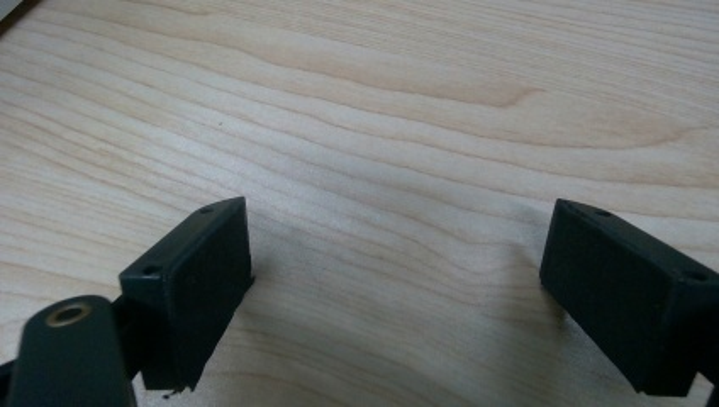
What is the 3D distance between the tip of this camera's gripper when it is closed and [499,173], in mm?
39

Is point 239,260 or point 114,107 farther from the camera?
point 114,107

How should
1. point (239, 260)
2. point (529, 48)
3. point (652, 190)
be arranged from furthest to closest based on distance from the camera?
point (529, 48) → point (652, 190) → point (239, 260)

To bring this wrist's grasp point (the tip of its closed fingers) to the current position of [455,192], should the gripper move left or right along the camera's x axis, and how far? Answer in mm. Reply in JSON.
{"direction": "right", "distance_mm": 21}

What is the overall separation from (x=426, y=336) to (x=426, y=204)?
1.50 inches

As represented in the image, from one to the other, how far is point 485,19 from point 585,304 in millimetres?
122

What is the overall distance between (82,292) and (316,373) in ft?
0.22

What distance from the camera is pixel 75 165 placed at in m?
0.12

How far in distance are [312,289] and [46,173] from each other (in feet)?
0.31

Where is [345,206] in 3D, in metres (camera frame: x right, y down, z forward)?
(-0.004, 0.001, 0.112)

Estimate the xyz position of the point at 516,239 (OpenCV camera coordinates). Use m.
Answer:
(0.045, 0.011, 0.106)

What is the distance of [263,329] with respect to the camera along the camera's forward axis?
95 millimetres

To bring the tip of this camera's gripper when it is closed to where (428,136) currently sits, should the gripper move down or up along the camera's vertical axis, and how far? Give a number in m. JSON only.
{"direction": "up", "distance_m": 0.029}

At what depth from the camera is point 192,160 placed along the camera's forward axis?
0.393ft

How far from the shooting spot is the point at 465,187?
114 mm

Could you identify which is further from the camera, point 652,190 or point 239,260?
point 652,190

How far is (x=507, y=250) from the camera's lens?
105mm

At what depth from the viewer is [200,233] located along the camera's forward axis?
0.233 feet

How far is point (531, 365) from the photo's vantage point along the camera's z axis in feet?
0.30

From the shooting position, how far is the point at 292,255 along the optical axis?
0.10 meters

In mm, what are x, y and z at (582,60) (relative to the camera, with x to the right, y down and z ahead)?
(85, -54, 139)

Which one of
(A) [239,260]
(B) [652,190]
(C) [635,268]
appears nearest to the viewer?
(C) [635,268]

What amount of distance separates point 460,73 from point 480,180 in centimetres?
4.6

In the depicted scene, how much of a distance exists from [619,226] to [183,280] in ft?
0.27

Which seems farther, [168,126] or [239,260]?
[168,126]

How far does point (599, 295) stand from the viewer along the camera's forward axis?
0.07 metres

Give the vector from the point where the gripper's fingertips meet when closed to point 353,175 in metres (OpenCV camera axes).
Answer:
(-0.011, -0.015, 0.004)
